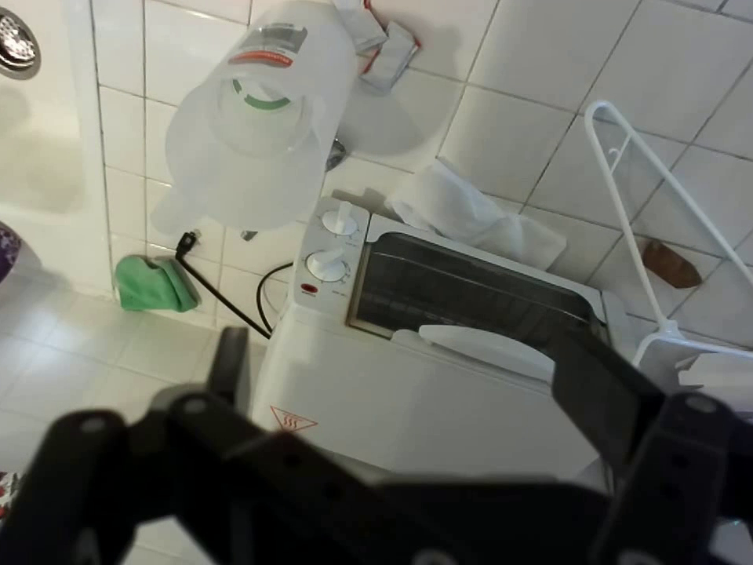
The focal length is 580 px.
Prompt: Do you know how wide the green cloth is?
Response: 12.6 centimetres

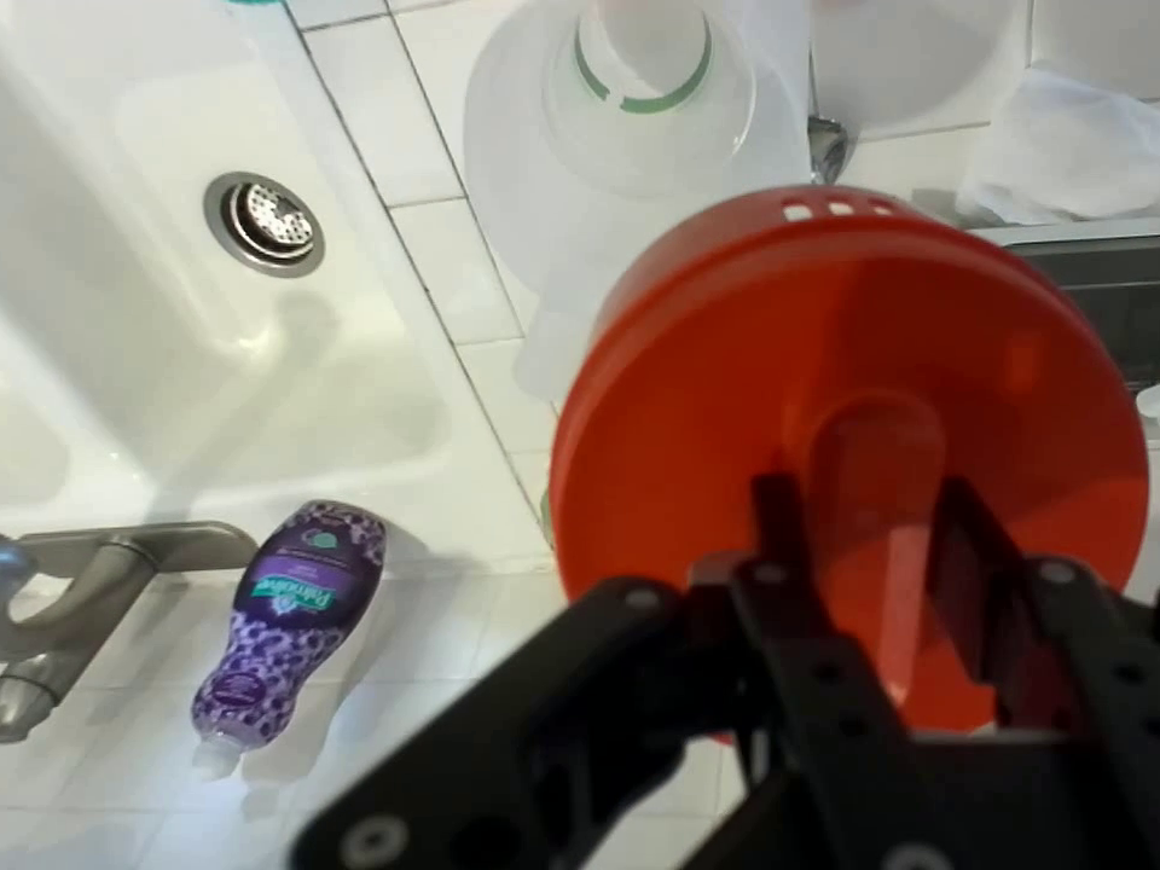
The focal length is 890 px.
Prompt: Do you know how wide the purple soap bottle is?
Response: 8.5 centimetres

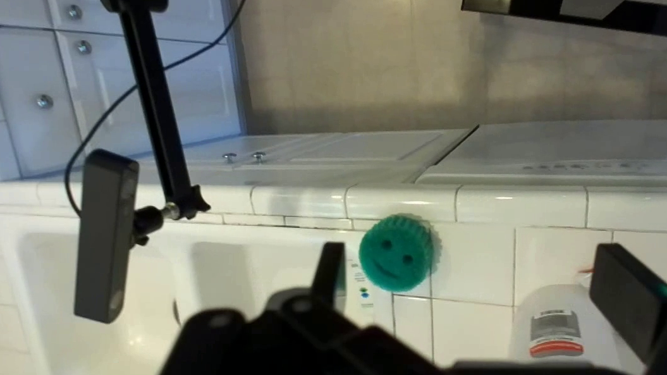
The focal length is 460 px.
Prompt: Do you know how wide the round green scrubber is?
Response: 11.0 centimetres

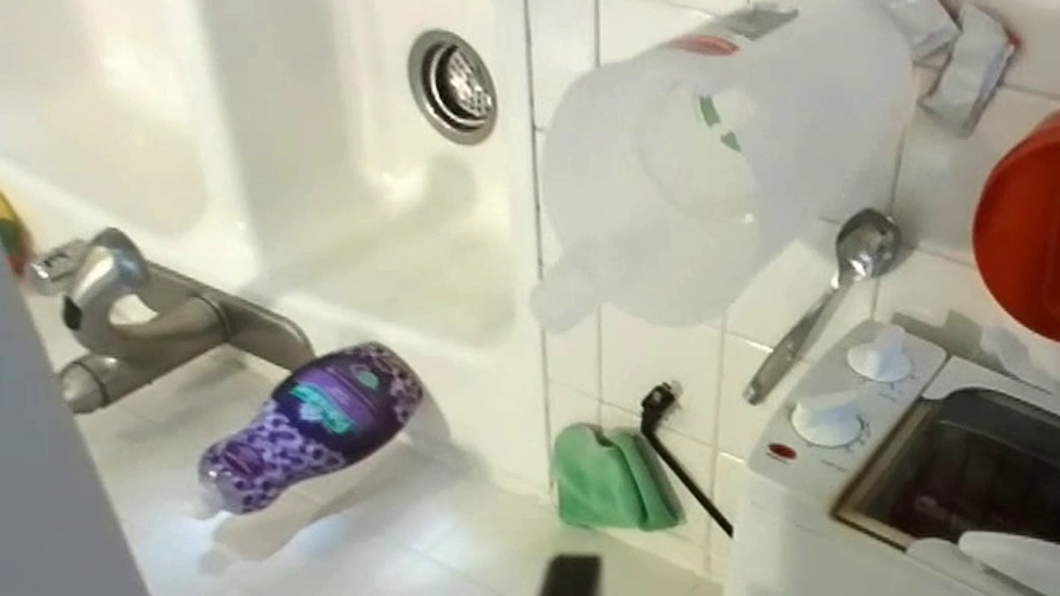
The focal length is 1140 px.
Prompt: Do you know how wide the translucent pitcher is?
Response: 11.6 centimetres

